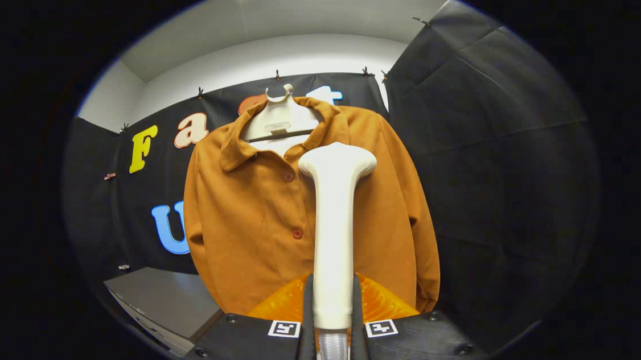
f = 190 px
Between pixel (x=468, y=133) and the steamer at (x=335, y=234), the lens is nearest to the steamer at (x=335, y=234).
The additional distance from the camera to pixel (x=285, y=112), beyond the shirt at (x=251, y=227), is 2.6 inches.
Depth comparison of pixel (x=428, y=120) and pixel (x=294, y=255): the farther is pixel (x=428, y=120).
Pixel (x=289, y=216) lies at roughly 10.9 inches from the camera.
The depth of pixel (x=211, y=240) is 10.6 inches.
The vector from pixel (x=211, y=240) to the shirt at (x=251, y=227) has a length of 3.4 inches.
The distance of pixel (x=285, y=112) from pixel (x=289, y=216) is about 9.0 inches.
